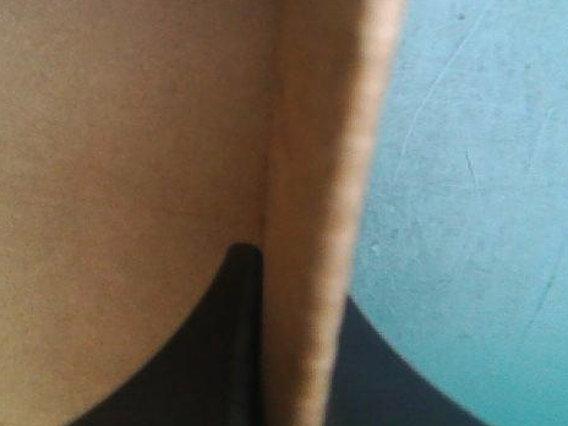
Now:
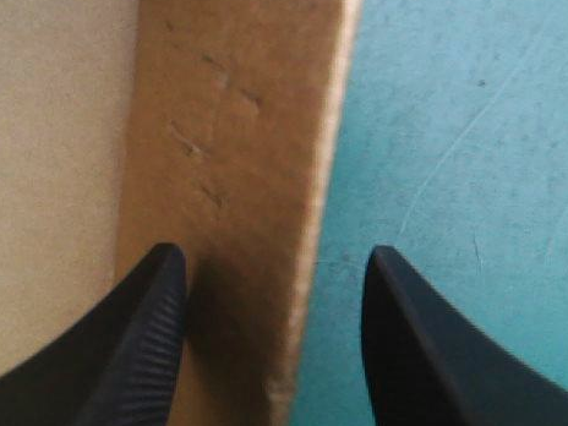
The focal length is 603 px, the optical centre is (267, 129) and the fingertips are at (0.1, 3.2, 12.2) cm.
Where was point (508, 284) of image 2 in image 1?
[500, 194]
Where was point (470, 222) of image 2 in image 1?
[462, 140]
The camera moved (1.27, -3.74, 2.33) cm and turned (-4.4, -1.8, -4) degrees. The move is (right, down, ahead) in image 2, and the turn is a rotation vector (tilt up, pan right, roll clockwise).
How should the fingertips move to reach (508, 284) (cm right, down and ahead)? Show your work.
Same point in image 1: (500, 194)
Lens distortion: small
Without the rotation = (500, 194) rotated by (4.4, 1.8, 4) degrees = (517, 165)
Shift in y = 165 - 284 = -119 px
Pixels from centre = 165 - 129 = 36 px
Depth = (focal length * move down - pixels from centre * move ahead) / shift = (603 * (-3.74) - 36 * 2.33) / (-119) = (-2255.22 - 83.88) / (-119) = -2339.1 / (-119) = 19.7 cm
Right of the camera = (x - centre x) * depth / focal length = (508 - 267) * 19.7 / 603 = 7.9 cm
Down from the camera = (y - centre y) * depth / focal length = (284 - 129) * 19.7 / 603 = 5.1 cm
From the fingertips = (right, down, depth) - fingertips = (7.9, 5.1, 19.7) - (0.1, 3.2, 12.2) = (7.8, 1.9, 7.5) cm
Between the fingers? no
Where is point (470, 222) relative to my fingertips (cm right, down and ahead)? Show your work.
Same point in image 1: (462, 140)
Lens distortion: small
Without the rotation = (462, 140) rotated by (4.4, 1.8, 4) degrees = (484, 108)
Shift in y = 108 - 222 = -114 px
Pixels from centre = 108 - 129 = -21 px
Depth = (focal length * move down - pixels from centre * move ahead) / shift = (603 * (-3.74) - (-21) * 2.33) / (-114) = (-2255.22 - (-48.93)) / (-114) = -2206.29 / (-114) = 19.4 cm
Right of the camera = (x - centre x) * depth / focal length = (470 - 267) * 19.4 / 603 = 6.5 cm
Down from the camera = (y - centre y) * depth / focal length = (222 - 129) * 19.4 / 603 = 3.0 cm
From the fingertips = (right, down, depth) - fingertips = (6.5, 3.0, 19.4) - (0.1, 3.2, 12.2) = (6.4, -0.2, 7.2) cm
Between the fingers? no
